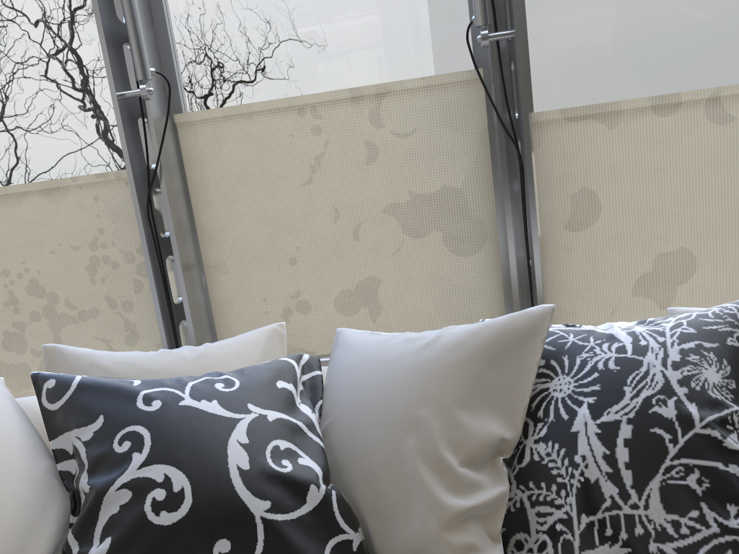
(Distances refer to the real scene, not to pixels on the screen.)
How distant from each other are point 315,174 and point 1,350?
5.80ft

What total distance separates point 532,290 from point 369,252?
70 cm

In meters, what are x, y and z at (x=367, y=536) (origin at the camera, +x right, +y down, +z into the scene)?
(0.00, 0.48, 1.19)

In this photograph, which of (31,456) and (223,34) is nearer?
(31,456)

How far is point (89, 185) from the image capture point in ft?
9.27

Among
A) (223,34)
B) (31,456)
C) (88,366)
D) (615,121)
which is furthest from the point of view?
(223,34)

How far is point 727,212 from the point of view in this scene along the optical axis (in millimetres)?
2529

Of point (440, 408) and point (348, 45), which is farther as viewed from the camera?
point (348, 45)

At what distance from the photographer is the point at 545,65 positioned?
8.38 feet

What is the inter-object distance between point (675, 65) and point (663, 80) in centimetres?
7

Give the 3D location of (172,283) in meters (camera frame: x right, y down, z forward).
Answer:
(-0.90, 0.03, 2.92)

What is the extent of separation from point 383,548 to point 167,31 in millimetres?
2332

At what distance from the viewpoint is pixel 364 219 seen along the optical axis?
2712 mm

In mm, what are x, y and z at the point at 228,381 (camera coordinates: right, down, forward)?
(-271, 200, 1230)

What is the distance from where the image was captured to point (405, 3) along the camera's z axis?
8.43ft

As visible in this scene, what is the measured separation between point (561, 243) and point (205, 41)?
1.71 m

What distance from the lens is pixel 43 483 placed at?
1058mm

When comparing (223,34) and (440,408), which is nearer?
(440,408)

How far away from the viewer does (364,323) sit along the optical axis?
111 inches

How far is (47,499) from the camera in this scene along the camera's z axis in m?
1.05

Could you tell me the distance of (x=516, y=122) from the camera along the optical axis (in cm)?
254

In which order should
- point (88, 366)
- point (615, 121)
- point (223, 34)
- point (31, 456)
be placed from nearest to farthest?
point (31, 456) → point (88, 366) → point (615, 121) → point (223, 34)

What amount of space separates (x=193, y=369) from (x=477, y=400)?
68 centimetres
